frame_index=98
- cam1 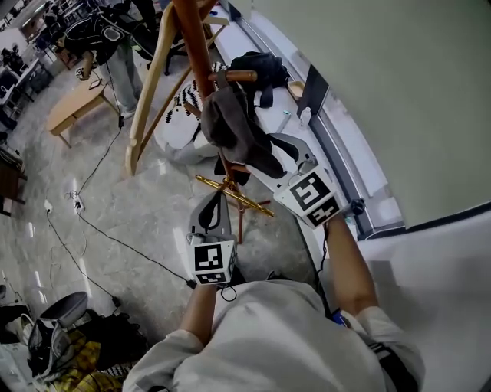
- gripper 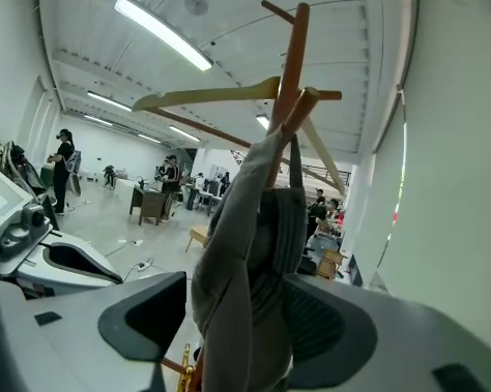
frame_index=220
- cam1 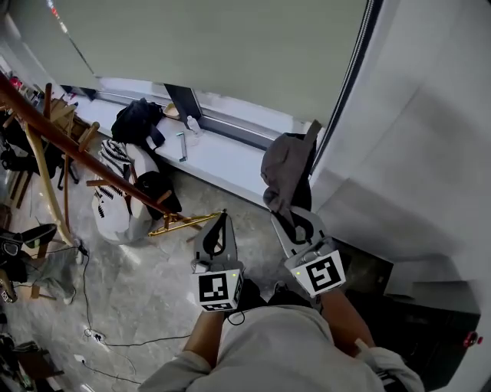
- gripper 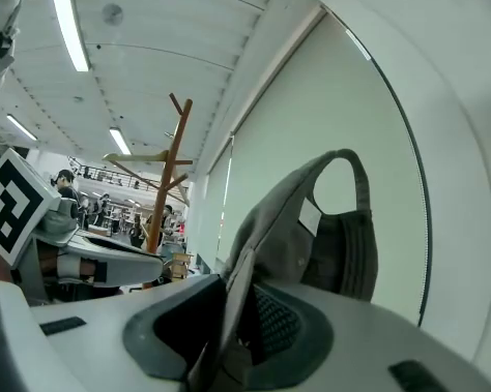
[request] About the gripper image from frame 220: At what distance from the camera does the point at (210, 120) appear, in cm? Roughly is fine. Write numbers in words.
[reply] two hundred thirty-seven centimetres
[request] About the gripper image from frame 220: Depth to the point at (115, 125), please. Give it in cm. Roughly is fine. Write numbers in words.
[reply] two hundred thirty-eight centimetres
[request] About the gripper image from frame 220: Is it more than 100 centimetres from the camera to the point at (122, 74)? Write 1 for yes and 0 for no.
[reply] 1
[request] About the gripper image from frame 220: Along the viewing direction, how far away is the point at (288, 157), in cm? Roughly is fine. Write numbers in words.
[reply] ninety centimetres
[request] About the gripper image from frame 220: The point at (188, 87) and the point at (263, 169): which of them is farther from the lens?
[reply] the point at (188, 87)
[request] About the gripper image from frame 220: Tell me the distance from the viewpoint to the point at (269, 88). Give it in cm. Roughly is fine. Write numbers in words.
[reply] one hundred thirty centimetres
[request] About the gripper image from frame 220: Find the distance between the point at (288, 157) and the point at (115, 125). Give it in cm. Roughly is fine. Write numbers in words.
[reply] three hundred forty-two centimetres
